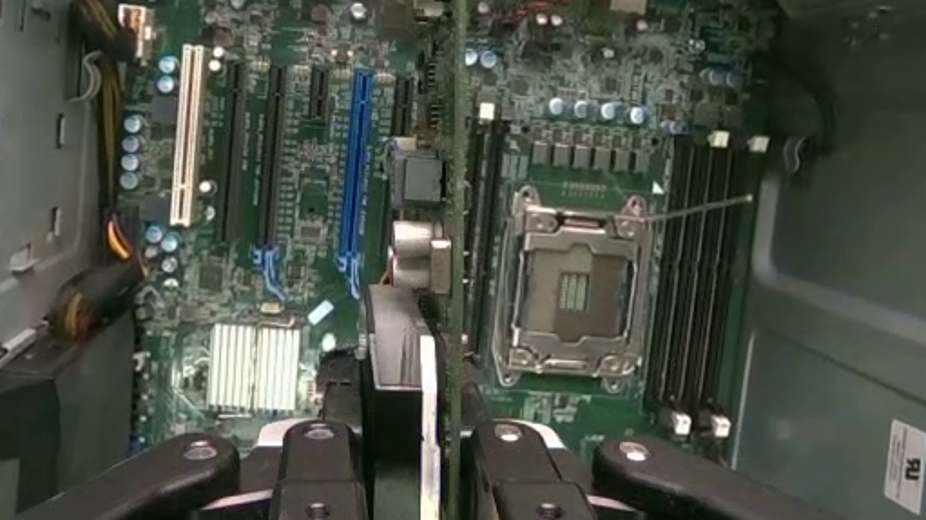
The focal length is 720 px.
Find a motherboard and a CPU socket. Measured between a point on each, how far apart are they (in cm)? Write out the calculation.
Motherboard: pixel (289, 154), depth: about 35.1 cm
CPU socket: pixel (573, 267), depth: about 35.8 cm
Difference across the image: about 15.3 cm
Depth difference = 35.8 - 35.1 = 0.7 cm
Total distance = sqrt(difference across the image^2 + depth difference^2) = sqrt(15.3^2 + 0.7^2) = 15.3 cm
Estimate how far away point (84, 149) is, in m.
0.320
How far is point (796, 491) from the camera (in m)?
0.319
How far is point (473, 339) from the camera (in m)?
0.359
